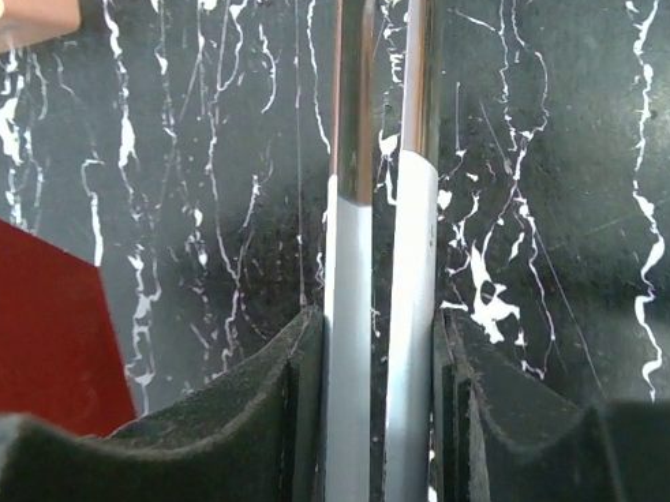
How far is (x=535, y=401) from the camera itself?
84 mm

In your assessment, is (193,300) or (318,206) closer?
(318,206)

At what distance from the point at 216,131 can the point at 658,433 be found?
295 millimetres

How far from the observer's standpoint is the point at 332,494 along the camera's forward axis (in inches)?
5.07

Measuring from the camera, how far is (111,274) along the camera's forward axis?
380mm

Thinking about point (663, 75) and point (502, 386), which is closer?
point (502, 386)

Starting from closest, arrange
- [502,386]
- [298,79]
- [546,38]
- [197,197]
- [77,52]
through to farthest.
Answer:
[502,386], [546,38], [298,79], [197,197], [77,52]

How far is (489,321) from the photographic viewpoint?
9.17 inches

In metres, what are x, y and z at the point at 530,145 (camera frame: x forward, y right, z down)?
(0.213, 0.073, -0.039)

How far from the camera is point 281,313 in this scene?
300 mm

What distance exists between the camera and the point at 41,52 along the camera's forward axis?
1.281ft

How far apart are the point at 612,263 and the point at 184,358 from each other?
24.3 centimetres

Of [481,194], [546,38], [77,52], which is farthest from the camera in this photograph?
[77,52]

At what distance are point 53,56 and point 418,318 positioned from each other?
13.32 inches

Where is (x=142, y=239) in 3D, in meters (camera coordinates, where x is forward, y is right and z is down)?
(0.357, -0.109, -0.007)

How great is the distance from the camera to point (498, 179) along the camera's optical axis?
0.729 ft

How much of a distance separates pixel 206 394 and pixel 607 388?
16.8 centimetres

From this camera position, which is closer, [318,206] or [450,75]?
[450,75]

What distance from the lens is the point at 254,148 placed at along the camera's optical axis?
0.296 m

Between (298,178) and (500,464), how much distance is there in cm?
22.5

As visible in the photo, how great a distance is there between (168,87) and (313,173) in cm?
10.6

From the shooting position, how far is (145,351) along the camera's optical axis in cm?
37.2

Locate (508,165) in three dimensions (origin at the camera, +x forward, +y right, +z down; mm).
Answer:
(219, 66, -32)
